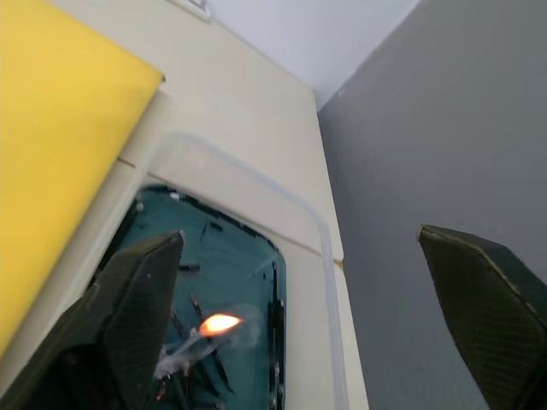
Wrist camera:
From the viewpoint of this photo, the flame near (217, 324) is 247 millimetres away.
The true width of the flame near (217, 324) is 15 millimetres.
